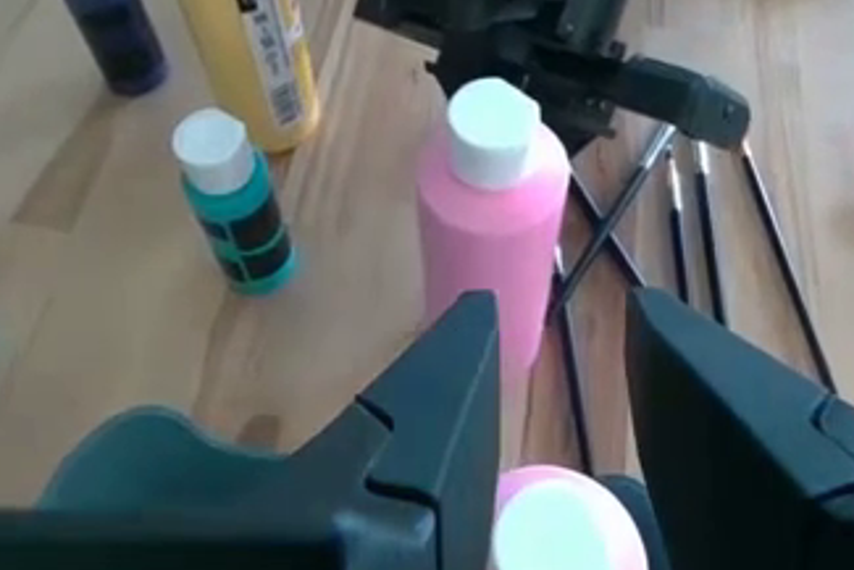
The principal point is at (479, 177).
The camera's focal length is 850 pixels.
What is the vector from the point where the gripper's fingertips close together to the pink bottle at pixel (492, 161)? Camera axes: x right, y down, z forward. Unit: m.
(-0.011, -0.022, 0.131)
